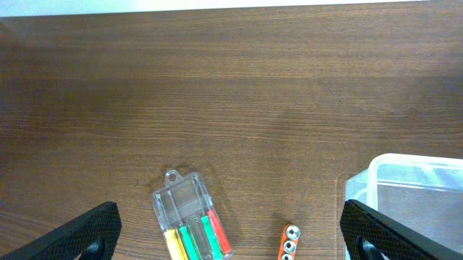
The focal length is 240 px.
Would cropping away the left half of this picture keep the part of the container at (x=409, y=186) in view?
Yes
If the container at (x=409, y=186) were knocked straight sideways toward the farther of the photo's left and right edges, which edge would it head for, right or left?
Left
